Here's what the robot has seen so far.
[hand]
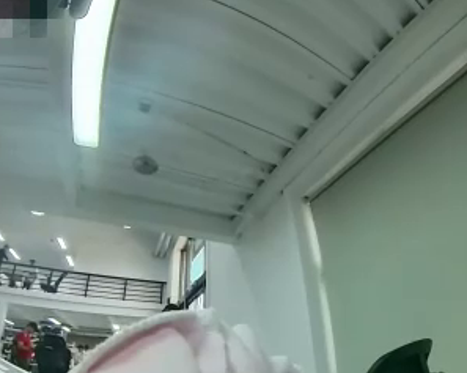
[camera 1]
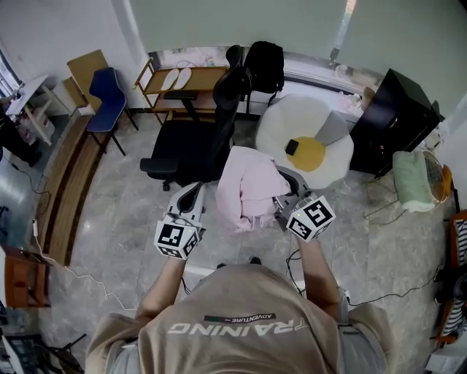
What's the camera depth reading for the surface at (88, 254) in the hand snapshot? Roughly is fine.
7.1m
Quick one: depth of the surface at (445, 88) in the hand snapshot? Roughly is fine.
1.3m
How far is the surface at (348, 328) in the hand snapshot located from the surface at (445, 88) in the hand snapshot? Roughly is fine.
1.8m
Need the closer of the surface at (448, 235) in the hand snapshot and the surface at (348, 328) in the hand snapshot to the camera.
the surface at (448, 235) in the hand snapshot
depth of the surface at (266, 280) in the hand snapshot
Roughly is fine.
2.2m
